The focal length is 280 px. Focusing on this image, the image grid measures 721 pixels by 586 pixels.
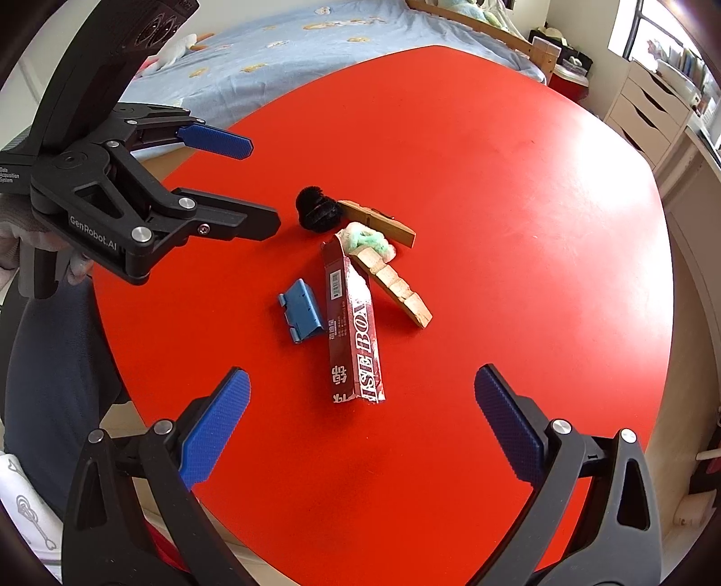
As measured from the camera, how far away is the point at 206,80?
51.0cm

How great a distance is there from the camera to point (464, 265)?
175 millimetres

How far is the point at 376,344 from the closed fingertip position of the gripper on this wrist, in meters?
0.019

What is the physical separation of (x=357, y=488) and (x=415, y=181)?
8.55 inches

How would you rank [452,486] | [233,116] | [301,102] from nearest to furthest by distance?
[452,486], [301,102], [233,116]

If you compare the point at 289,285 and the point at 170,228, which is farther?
the point at 289,285

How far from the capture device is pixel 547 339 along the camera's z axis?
5.93 inches

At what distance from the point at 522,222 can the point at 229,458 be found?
0.264m

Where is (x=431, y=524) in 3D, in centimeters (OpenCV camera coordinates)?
(4.0, 12.8, 11.0)

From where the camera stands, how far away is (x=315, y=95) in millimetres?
282

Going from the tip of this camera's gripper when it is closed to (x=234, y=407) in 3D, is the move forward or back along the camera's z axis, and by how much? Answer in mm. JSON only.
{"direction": "back", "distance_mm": 36}

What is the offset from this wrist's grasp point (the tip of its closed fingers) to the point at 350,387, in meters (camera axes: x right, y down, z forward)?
(-0.006, 0.010, 0.002)

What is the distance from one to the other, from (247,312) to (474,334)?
141 millimetres

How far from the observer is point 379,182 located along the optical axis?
0.683 ft

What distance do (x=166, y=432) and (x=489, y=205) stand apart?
0.239 m

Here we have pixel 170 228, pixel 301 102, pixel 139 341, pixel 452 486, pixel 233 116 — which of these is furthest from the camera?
pixel 233 116

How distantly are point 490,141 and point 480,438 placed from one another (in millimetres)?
270

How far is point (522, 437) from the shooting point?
0.222ft

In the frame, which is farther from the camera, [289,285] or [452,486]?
[289,285]

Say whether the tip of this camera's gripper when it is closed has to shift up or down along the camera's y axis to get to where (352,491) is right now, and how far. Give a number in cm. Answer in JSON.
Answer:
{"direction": "down", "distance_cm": 7.0}

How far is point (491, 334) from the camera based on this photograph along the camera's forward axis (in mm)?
155

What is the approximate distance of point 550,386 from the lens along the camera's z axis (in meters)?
0.138

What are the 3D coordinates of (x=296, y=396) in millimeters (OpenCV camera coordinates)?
(-35, 58, 144)

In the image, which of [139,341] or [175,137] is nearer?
[175,137]

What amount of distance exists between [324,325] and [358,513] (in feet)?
0.363

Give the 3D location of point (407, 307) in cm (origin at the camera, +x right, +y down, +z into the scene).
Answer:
(2.6, 0.8, 15.2)

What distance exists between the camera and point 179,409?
13.9 centimetres
